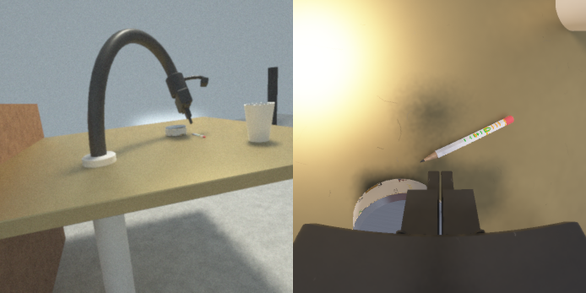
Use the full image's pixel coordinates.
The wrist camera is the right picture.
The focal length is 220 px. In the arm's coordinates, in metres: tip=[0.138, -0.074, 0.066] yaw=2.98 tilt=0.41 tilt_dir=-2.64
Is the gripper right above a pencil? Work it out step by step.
Pencil: pixel (470, 138)
Where the gripper would land: (424, 156)
Error right in the image ≈ 0.041 m
Error up in the image ≈ 0.014 m
Image right, in the arm's axes = (cos(yaw), sin(yaw)) = (cos(2.98), sin(2.98)) = (-0.987, 0.161)
Image up, in the arm's axes = (-sin(yaw), cos(yaw)) = (-0.161, -0.987)
Move = error right · image right + error up · image up = 0.041 · (-0.987, 0.161) + 0.014 · (-0.161, -0.987) = (-0.043, -0.007) m
New position = tip + move = (0.138, -0.074) + (-0.043, -0.007) = (0.095, -0.081) m
Distance to move = √((-0.043)² + (-0.007)²) = 0.044 m
Lined up (within 0.02 m)? 0.044 ≥ 0.02, so no
